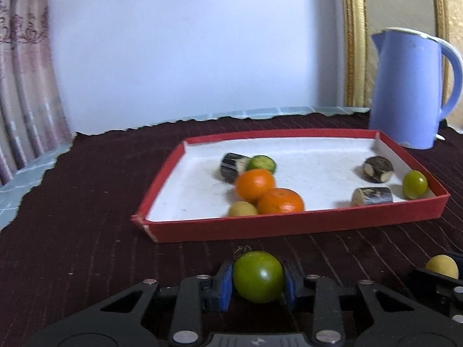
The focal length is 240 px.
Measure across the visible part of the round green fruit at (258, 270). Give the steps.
Physical size ≈ 3.1 cm
Endpoints: (258, 251), (258, 303)
Size in the image = 303 - 251 = 52 px
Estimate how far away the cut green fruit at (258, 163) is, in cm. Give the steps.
Physical size ≈ 3.3 cm
Endpoints: (248, 162), (276, 166)
Size in the image = √((276 - 248)² + (166 - 162)²) = 28 px
Distance = focal length × physical size / size in the image = 240 × 3.3 / 28 = 28.3 cm
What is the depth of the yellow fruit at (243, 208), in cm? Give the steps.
Physical size ≈ 2.4 cm
Endpoints: (229, 209), (255, 208)
Size in the image = √((255 - 229)² + (209 - 208)²) = 26 px
Distance = focal length × physical size / size in the image = 240 × 2.4 / 26 = 22.2 cm
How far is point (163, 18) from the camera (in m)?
0.628
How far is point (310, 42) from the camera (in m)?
0.682
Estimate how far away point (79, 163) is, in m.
0.425
